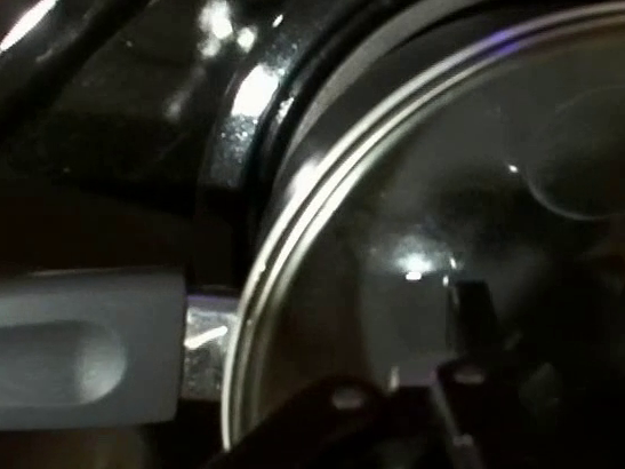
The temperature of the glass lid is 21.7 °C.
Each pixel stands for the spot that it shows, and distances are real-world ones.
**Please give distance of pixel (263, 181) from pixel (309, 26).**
Roughly 5.1 centimetres.

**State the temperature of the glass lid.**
The glass lid is at 21.7 °C.

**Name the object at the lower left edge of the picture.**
It is a grey handle.

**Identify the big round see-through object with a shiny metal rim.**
It is a glass lid.

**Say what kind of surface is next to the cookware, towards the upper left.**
A glossy black surface

